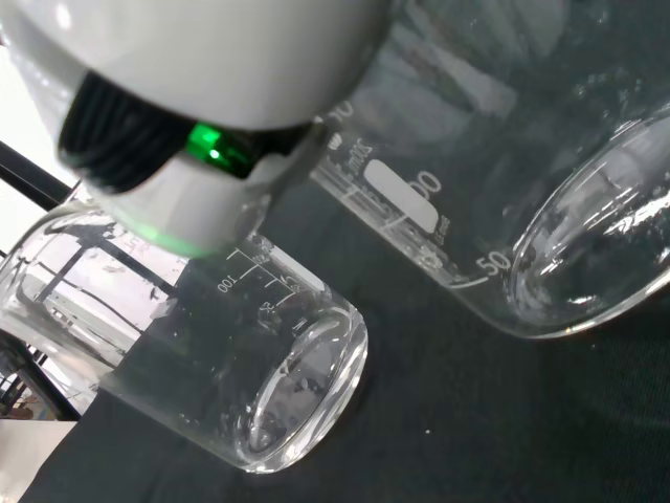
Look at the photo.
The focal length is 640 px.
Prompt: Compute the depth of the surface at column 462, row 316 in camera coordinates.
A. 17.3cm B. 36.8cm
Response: A

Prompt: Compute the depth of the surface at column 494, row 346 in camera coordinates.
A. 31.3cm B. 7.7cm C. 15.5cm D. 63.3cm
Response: C

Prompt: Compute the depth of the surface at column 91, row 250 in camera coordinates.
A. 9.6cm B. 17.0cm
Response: B

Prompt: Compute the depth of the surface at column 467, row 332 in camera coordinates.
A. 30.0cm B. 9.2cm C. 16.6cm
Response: C

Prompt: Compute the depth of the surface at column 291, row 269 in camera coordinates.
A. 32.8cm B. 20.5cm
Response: B

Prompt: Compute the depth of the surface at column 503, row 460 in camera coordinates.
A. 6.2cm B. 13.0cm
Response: B

